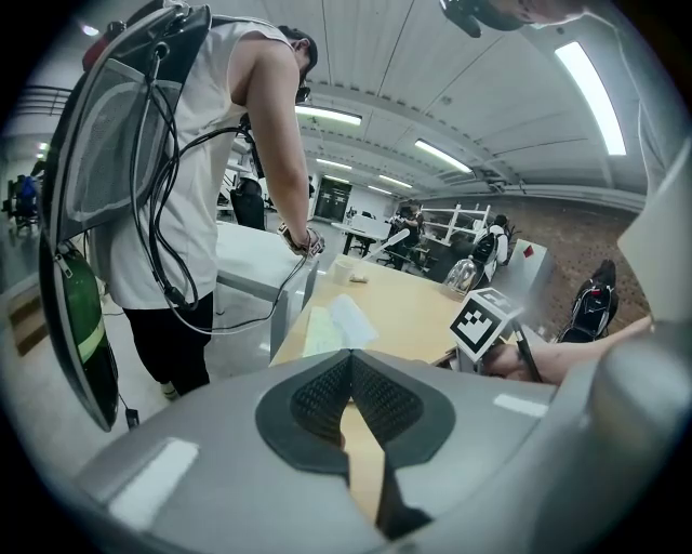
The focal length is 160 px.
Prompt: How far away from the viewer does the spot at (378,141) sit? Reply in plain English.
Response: Estimated at 3.19 m.

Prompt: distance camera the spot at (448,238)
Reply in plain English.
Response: Roughly 3.49 m from the viewpoint.

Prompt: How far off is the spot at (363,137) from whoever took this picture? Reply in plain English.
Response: 3.23 m from the camera.

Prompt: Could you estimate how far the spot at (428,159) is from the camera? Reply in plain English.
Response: Depth: 3.28 m.

